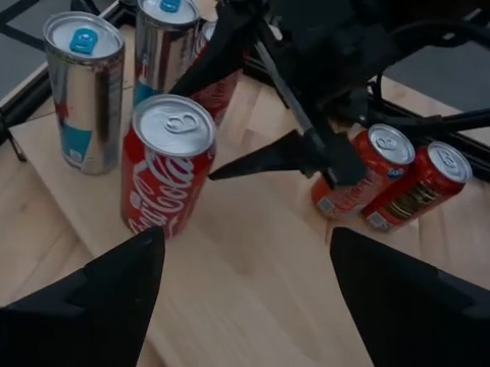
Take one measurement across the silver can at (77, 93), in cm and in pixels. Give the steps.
True size ≈ 5.1 cm
Opposite edges: (53, 96), (122, 88)
Size in the image = √((122 - 53)² + (96 - 88)²) = 69 px
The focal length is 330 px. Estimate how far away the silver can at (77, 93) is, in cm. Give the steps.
Distance from the camera = focal length × true size / size in the image = 330 × 5.1 / 69 = 24.4 cm
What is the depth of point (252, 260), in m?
0.32
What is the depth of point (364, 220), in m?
0.43
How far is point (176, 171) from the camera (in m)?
0.22
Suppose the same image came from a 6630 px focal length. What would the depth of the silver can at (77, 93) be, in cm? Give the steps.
Distance from the camera = focal length × true size / size in the image = 6630 × 5.1 / 69 = 490.0 cm
